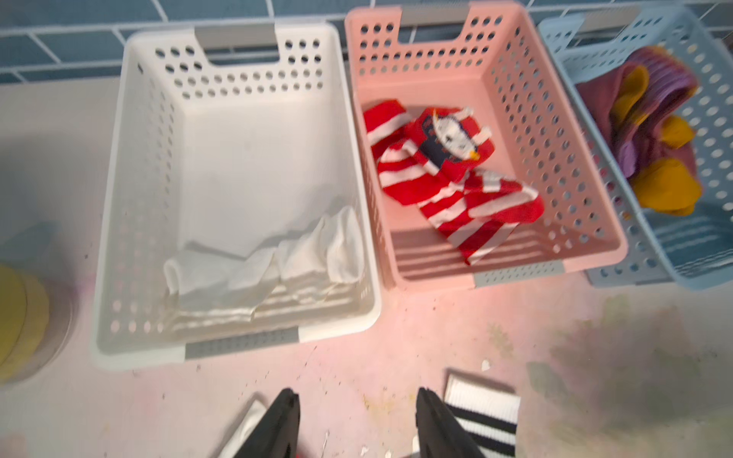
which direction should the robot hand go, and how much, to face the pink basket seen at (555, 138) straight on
right by 20.9 cm, up by 6.0 cm

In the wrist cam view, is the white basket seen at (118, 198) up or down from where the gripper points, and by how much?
up by 2.3 cm

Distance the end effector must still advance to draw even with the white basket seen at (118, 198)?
14.9 cm

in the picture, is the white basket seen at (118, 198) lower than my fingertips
no

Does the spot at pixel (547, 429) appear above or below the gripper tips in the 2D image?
below

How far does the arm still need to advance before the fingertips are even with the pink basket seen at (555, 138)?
22.7 cm

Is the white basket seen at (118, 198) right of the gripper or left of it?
left

